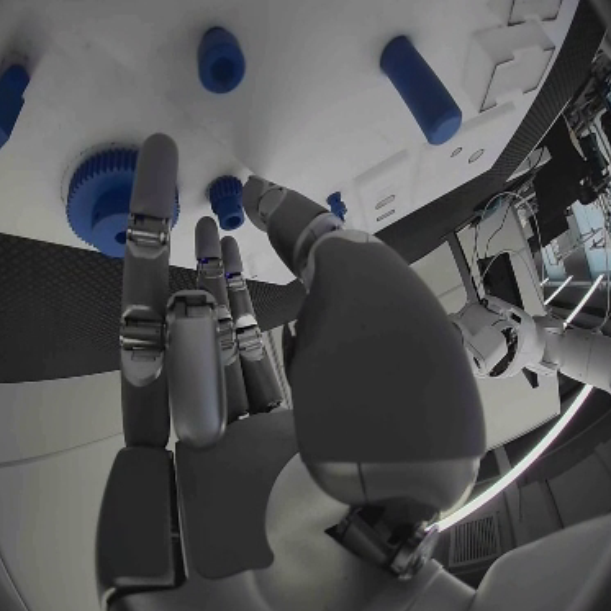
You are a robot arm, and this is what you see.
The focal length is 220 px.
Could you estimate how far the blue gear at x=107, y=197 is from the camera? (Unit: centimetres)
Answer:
6.9 centimetres
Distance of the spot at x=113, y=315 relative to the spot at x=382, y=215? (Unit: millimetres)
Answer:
362 millimetres
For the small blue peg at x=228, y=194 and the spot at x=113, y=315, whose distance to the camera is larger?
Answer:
The spot at x=113, y=315
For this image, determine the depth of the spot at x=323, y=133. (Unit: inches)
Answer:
4.5 inches
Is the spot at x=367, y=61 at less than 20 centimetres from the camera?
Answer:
Yes
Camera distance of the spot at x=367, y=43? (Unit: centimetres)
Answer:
6.6 centimetres
